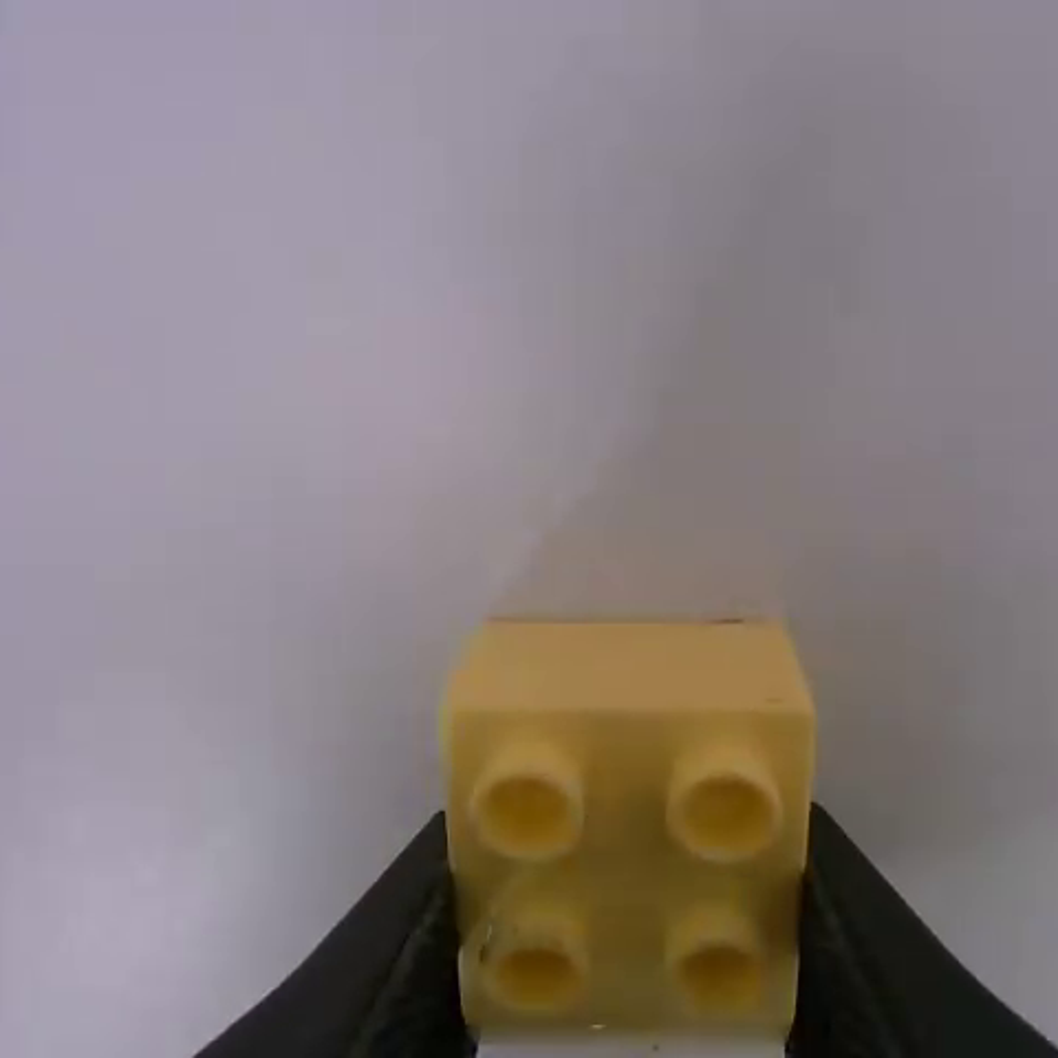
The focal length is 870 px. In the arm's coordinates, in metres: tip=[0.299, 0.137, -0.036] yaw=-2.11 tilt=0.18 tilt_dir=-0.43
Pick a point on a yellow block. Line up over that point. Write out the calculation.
Yellow block: pixel (629, 884)
Going straight down, the gripper lands at: (632, 856)
Offset right in the picture ≈ 0.000 m
Offset up in the picture ≈ 0.008 m, ignoring height (the point only appears below the landing spot because of the viewpoint)
Picture right, in the arm's axes = (cos(yaw), sin(yaw)) = (cos(-2.11), sin(-2.11)) = (-0.513, -0.858)
Picture up, in the arm's axes = (-sin(yaw), cos(yaw)) = (0.858, -0.513)
Move = offset right · picture right + offset up · picture up = 0.000 · (-0.513, -0.858) + 0.008 · (0.858, -0.513) = (0.007, -0.004) m
Target = tip + move = (0.299, 0.137) + (0.007, -0.004) = (0.306, 0.133) m
Distance to move = √(0.007² + (-0.004)²) = 0.008 m
Lined up to begin with (within 0.02 m)? 0.008 < 0.02, so yes
